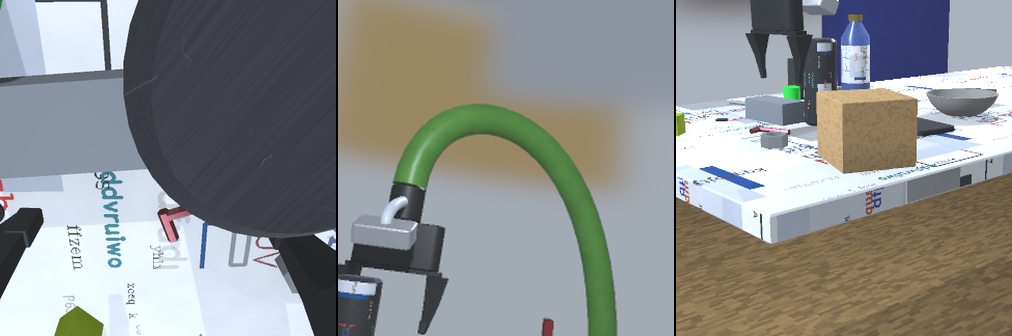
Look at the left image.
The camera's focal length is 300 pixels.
Operator: Please report the distance between the lens and the block seen at (35, 126). In inches, please. Roughly is fine.
Robot: 6
Operator: which of the point at (3, 335) and the can seen at (268, 101) does the camera see from farther away
Robot: point at (3, 335)
Operator: When you look at this photo, can you tell me which of the two, the point at (103, 323) or the point at (281, 242), is positioned farther away from the camera that took it?
Robot: point at (103, 323)
Operator: What is the distance between the point at (281, 242) and the point at (31, 323), measured point to point? In inches, please. Roughly is fine.
Robot: 9
Operator: Is the point at (81, 304) or is the point at (107, 61) the farther one from the camera?
Robot: point at (81, 304)
Operator: At what distance from the camera does the point at (31, 323) appear? In inches, please. Roughly is fine.
Robot: 10
Operator: What depth would a depth sensor at the camera report for the point at (275, 264)? In inches, please. Roughly is fine.
Robot: 9
